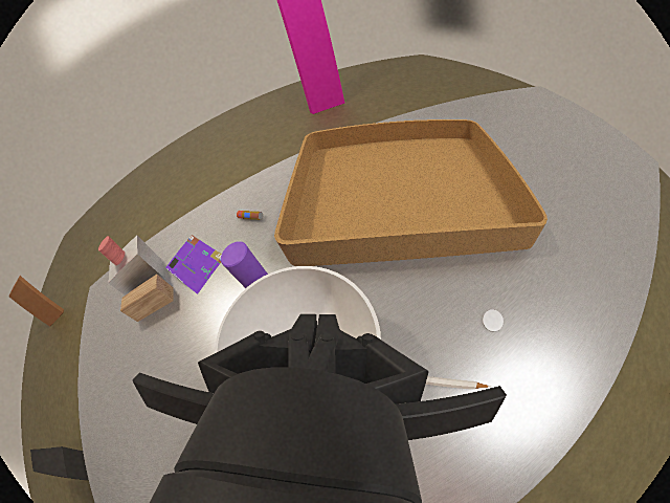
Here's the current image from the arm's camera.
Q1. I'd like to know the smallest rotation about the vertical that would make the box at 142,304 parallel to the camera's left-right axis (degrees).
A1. 26

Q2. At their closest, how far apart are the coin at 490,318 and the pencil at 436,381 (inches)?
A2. 2.3

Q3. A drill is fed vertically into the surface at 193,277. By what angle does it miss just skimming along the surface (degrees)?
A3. 75

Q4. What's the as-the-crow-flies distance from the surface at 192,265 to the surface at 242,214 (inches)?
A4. 4.8

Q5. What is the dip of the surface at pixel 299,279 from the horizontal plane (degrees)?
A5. 79

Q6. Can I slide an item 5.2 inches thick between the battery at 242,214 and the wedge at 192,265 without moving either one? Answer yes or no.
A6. no

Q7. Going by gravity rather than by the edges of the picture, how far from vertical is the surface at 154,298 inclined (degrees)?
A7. 0

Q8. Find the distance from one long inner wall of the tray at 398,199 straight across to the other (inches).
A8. 11.2

